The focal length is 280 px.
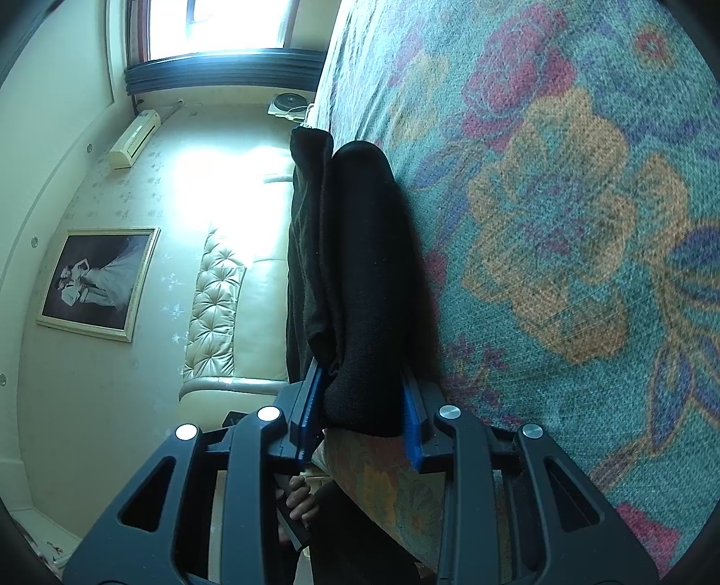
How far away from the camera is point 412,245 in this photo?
148 millimetres

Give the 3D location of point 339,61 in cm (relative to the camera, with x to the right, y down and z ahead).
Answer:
(-5.5, -55.5, 49.3)

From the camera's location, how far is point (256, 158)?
1.740 metres

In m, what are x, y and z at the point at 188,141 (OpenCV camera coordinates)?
(-1.734, -1.505, 2.054)

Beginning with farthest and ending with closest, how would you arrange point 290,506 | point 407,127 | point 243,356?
point 243,356
point 290,506
point 407,127

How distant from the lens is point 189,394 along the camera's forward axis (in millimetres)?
1115

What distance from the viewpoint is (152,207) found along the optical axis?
66.43 inches

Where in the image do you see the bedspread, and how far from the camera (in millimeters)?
(562, 224), 60 millimeters

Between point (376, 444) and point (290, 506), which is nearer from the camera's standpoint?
point (376, 444)

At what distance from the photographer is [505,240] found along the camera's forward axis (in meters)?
0.083

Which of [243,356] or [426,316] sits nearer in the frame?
[426,316]

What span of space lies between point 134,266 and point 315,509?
203.3 centimetres

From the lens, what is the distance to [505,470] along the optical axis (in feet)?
0.200

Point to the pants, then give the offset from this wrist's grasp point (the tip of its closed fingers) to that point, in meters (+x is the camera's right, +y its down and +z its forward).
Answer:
(360, 269), offset (-0.002, -0.045, -0.017)

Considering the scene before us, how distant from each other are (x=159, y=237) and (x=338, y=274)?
7.077 feet

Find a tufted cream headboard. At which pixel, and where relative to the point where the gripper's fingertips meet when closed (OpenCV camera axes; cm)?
(216, 306), offset (-77.8, 4.3, 119.4)

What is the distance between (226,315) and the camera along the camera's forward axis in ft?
4.270

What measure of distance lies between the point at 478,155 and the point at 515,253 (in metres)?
0.045

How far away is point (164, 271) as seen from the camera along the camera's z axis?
155.2 centimetres

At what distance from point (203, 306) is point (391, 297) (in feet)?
4.945
